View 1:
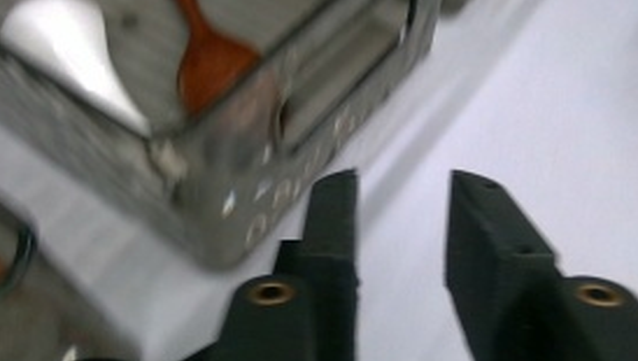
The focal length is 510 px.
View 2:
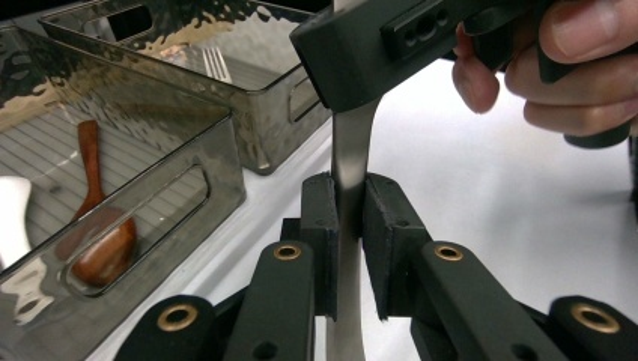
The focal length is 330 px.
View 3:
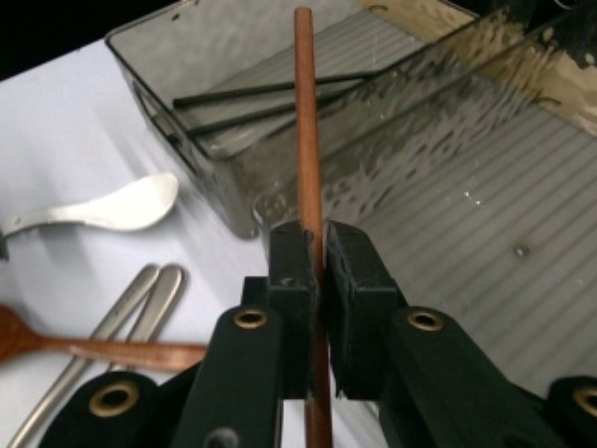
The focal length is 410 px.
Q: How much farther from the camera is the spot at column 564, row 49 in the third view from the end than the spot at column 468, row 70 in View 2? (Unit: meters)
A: 0.092 m
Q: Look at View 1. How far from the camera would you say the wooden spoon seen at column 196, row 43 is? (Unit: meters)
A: about 0.226 m
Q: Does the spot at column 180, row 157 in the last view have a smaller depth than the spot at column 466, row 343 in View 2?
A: no
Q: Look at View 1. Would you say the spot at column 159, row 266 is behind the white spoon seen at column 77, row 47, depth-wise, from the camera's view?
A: no
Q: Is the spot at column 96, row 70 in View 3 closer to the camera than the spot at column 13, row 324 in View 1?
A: no
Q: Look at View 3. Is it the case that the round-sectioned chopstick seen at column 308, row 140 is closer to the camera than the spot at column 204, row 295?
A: yes
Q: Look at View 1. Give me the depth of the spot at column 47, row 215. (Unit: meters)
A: about 0.193 m
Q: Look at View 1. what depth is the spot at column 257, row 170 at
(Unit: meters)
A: about 0.153 m
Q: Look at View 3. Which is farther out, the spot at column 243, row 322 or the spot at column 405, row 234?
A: the spot at column 405, row 234
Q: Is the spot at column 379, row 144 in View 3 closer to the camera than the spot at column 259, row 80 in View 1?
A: no
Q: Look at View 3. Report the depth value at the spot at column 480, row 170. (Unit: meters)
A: about 0.277 m
